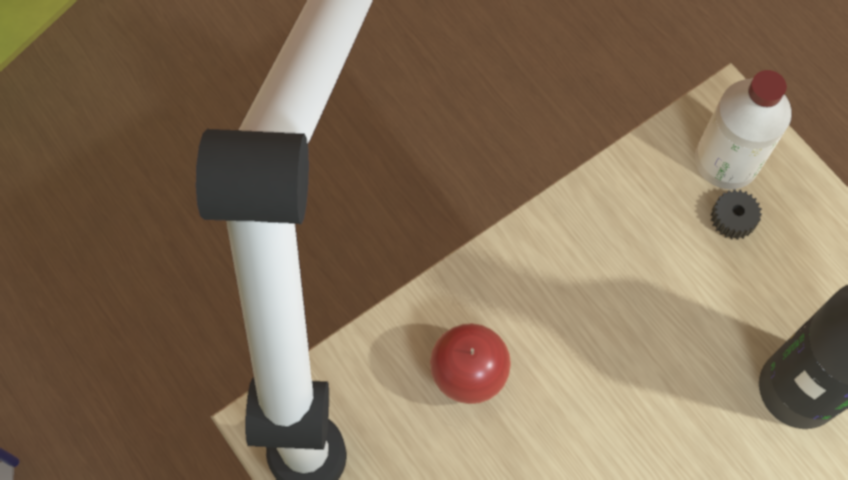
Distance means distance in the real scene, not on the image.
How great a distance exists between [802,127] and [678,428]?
1197 mm

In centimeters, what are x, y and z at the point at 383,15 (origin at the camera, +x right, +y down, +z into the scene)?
(-7.5, -41.7, 218.2)

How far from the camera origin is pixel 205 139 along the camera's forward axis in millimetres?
658

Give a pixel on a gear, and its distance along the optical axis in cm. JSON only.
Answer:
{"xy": [739, 207], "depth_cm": 111.5}

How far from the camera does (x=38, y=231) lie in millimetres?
2022

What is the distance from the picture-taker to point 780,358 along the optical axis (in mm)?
1004

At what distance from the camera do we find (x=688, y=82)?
2.131 meters

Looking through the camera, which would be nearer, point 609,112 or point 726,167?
point 726,167

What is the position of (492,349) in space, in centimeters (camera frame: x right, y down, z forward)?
(5.9, 9.5, 101.5)

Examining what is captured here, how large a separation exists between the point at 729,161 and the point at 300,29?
19.41 inches

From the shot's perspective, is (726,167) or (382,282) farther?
(382,282)

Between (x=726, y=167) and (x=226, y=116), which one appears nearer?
(x=726, y=167)

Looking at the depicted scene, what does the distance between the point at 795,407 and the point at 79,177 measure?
1.422 meters

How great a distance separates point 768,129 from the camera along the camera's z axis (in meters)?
1.035

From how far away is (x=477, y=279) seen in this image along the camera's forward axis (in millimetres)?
1104

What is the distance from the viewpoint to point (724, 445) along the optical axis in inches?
41.21

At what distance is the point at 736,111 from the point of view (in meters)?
1.037

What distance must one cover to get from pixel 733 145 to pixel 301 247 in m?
1.074
